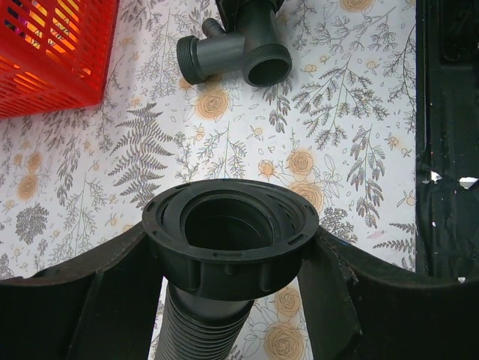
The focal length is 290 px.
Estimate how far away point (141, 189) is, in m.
0.383
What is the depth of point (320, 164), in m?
0.322
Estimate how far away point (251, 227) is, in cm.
14.1
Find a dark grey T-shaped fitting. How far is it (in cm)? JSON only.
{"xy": [251, 49], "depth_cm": 32.4}
